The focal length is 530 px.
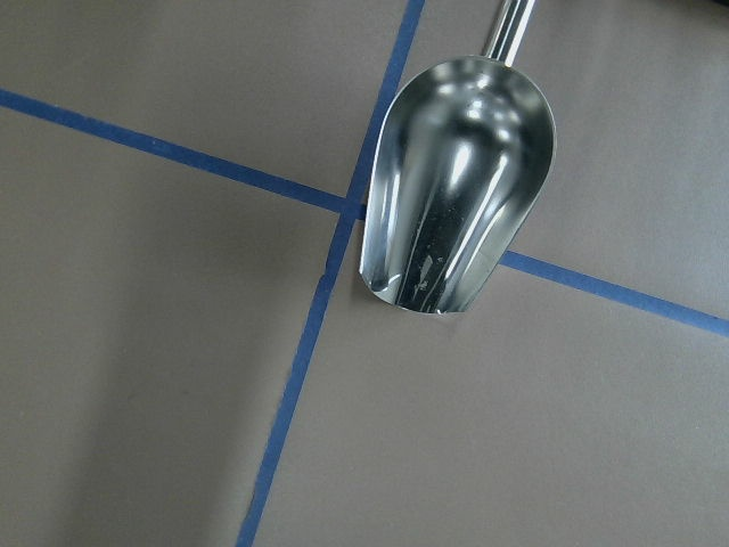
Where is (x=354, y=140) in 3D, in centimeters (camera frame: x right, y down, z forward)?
(-0.7, -8.1, 32.7)

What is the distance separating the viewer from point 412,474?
1.082 feet

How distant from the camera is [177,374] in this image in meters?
0.322

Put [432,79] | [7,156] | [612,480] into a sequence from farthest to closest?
[612,480], [7,156], [432,79]

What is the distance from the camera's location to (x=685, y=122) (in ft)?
1.110

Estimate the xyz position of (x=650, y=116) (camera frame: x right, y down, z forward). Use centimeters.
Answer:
(18.3, -9.9, 33.7)

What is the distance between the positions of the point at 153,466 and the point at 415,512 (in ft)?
0.538

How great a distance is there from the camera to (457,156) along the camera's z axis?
0.298 metres

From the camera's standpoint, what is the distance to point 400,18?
32.8 cm

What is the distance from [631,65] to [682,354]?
0.189 meters

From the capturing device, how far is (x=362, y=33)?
1.074 ft

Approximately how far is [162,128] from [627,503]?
376mm

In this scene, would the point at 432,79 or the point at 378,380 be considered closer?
the point at 432,79

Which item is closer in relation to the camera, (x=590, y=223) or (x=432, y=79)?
(x=432, y=79)

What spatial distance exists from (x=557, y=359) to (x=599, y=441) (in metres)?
0.060

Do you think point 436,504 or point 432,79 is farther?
point 436,504

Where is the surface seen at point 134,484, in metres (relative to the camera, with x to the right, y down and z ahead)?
(-0.141, 0.130, 0.321)

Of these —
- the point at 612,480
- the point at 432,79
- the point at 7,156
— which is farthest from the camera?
the point at 612,480

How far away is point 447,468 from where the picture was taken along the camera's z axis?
331 mm

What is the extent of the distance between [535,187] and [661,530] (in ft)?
0.783

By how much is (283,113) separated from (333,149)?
38 millimetres

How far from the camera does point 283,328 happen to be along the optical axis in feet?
1.066

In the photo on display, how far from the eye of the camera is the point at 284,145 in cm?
32.5
